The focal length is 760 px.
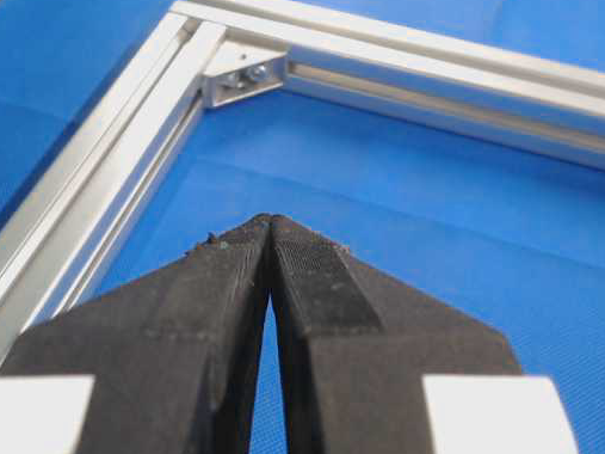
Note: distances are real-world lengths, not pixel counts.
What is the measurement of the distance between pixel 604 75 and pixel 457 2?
0.340 ft

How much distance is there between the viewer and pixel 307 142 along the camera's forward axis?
330 mm

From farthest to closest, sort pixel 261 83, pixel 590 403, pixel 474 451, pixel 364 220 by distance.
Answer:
pixel 261 83 > pixel 364 220 > pixel 590 403 > pixel 474 451

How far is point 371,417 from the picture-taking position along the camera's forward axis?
69mm

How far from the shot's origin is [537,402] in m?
0.071

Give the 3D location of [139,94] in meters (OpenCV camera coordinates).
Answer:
(-0.068, -0.055, 0.311)

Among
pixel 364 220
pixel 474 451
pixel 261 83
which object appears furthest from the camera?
pixel 261 83

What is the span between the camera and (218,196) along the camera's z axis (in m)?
0.306

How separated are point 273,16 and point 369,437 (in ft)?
1.003

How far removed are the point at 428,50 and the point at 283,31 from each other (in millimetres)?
65

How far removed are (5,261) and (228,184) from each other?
3.88 inches

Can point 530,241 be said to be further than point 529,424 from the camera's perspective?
Yes

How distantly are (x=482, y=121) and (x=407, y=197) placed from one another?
0.169 feet

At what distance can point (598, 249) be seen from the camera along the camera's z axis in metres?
0.305

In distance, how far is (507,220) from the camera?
310 millimetres

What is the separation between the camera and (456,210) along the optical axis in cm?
31.1

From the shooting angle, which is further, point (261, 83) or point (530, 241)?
point (261, 83)

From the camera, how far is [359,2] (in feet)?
1.310

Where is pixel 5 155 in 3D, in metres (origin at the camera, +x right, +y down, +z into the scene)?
(-0.124, -0.030, 0.310)

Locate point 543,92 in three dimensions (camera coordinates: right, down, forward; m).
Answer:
(0.100, -0.056, 0.321)

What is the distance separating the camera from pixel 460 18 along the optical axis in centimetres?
39.6

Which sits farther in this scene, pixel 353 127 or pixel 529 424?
pixel 353 127

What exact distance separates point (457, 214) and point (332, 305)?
0.742 feet
